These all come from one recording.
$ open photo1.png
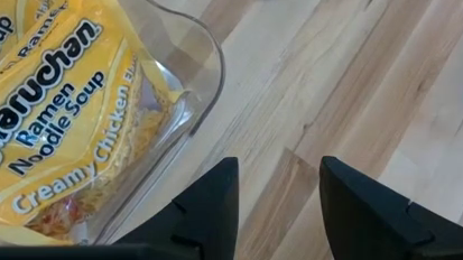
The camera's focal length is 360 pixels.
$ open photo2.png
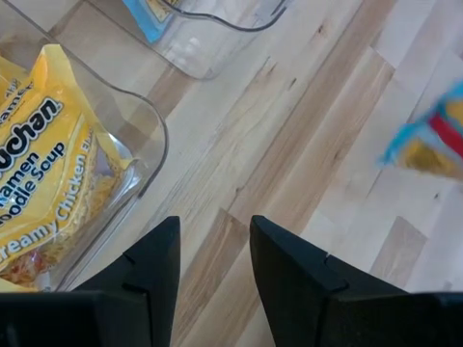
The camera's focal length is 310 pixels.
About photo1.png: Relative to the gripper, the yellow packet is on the left.
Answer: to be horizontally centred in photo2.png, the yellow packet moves right.
